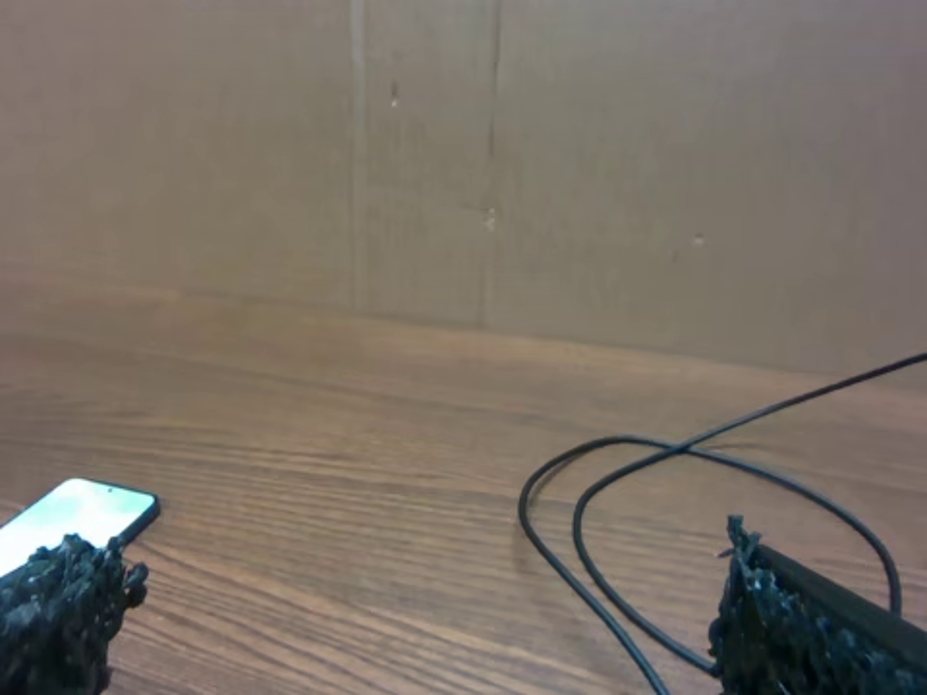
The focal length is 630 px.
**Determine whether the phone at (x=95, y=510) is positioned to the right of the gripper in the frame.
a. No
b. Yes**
a

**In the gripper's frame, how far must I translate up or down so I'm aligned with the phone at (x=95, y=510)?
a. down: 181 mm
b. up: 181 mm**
a

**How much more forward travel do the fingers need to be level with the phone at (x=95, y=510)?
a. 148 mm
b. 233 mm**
b

